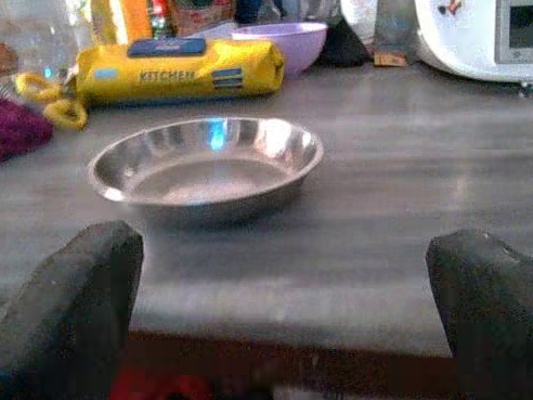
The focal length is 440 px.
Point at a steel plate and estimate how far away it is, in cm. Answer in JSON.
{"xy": [206, 166], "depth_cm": 34.5}
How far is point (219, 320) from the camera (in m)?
0.206
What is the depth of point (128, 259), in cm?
9.1
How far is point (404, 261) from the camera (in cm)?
22.9
